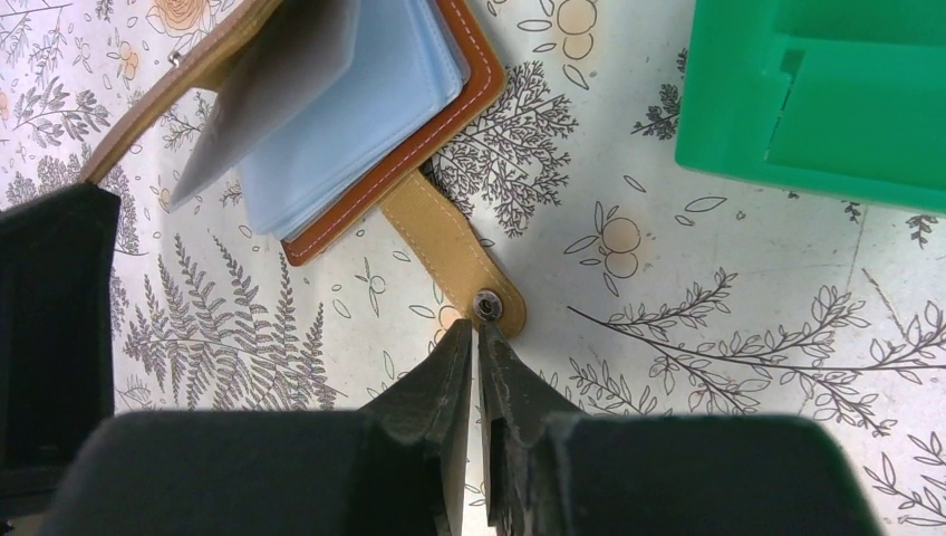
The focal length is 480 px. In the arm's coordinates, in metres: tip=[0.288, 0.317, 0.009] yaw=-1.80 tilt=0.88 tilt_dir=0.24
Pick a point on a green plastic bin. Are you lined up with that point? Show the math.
Green plastic bin: pixel (812, 114)
Where the gripper would land if lowered vertically: (481, 329)
Gap right in the picture ≈ 0.079 m
Gap up in the picture ≈ 0.051 m
Picture right, in the arm's axes = (cos(yaw), sin(yaw)) = (cos(-1.80), sin(-1.80)) = (-0.227, -0.974)
Picture up, in the arm's axes = (-sin(yaw), cos(yaw)) = (0.974, -0.227)
Move = gap right × picture right + gap up × picture up = 0.079 × (-0.227, -0.974) + 0.051 × (0.974, -0.227) = (0.032, -0.089) m
Goal = tip + move = (0.288, 0.317) + (0.032, -0.089) = (0.320, 0.228) m
Length of the move = √(0.032² + (-0.089)²) = 0.095 m
Lined up (within 0.02 m)? 0.095 ≥ 0.02, so no
